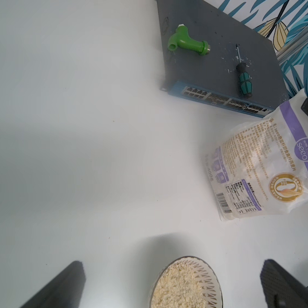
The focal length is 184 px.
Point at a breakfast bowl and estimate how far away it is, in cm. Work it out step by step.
Location: (187, 295)
Edges: (151, 292), (221, 292)
Span in pixels = 221 - 151 = 70 px
True span ≈ 10.2 cm
Distance from the camera = focal length × true span / span in pixels = 184 × 10.2 / 70 = 26.8 cm
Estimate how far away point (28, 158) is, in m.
0.249
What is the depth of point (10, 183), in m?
0.233
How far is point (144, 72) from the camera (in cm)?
39.2
